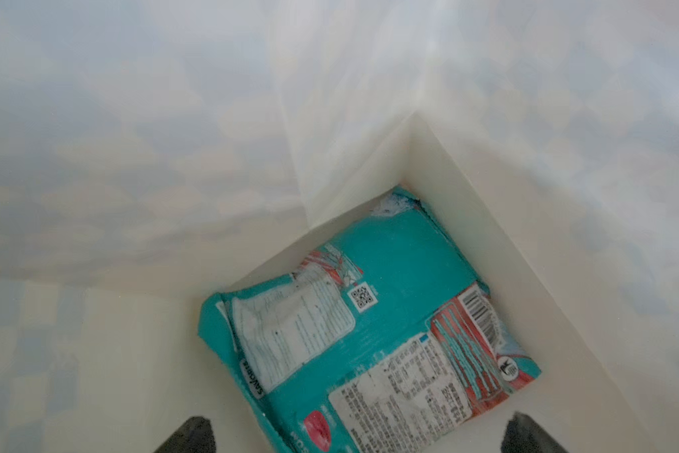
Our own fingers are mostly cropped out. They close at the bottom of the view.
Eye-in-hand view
Prompt: how far forward along the gripper's axis is the teal packet relative to the finger tips
Round it.
Response: 9 cm.

